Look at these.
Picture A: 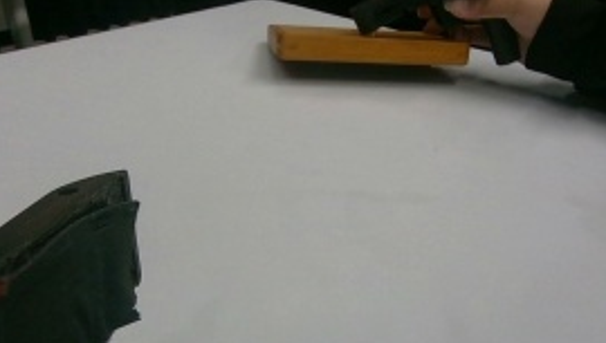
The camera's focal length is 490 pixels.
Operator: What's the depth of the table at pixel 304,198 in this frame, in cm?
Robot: 27.7 cm
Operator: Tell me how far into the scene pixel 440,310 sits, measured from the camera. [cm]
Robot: 20.9 cm
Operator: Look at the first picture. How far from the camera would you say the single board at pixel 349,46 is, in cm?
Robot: 42.5 cm
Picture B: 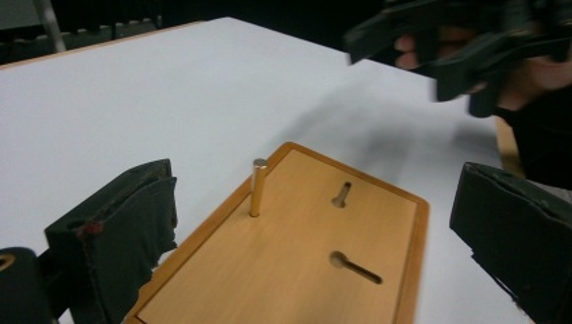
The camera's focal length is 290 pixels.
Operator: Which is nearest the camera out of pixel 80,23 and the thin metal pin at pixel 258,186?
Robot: The thin metal pin at pixel 258,186
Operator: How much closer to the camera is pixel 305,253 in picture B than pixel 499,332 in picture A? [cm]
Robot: 3.5 cm
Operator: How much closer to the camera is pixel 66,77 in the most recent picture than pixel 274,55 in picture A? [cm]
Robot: 17.5 cm
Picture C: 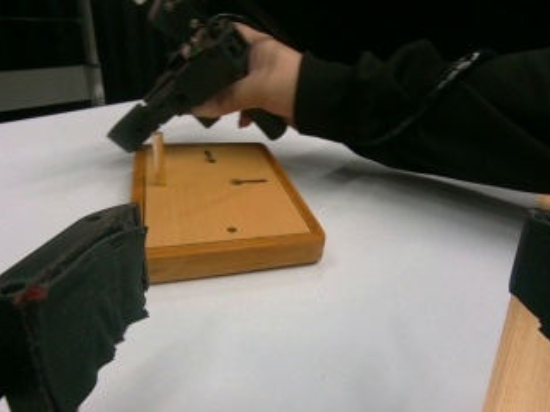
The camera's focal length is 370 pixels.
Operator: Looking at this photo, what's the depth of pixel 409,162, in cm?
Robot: 32.6 cm
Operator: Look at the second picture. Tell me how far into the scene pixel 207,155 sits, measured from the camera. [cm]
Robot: 24.8 cm
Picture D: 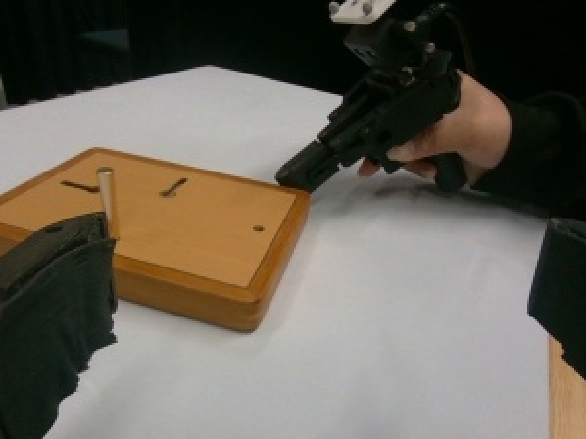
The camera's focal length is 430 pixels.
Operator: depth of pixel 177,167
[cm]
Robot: 30.4 cm
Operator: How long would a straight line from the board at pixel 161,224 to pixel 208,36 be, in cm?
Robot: 93.0 cm
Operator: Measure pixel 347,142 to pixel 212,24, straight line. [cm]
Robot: 88.4 cm
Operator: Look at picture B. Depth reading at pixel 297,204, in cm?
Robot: 19.3 cm
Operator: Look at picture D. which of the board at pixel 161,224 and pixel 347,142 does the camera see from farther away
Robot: Pixel 347,142
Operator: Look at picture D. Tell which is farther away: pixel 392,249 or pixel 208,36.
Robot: Pixel 208,36
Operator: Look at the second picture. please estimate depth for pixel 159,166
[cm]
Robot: 8.3 cm
